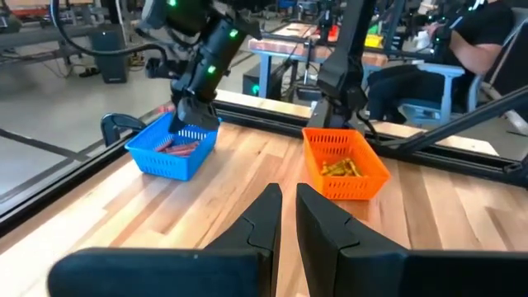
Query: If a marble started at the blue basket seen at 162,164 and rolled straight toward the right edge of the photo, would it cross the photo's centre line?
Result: yes
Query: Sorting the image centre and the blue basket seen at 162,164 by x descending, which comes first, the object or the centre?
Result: the centre
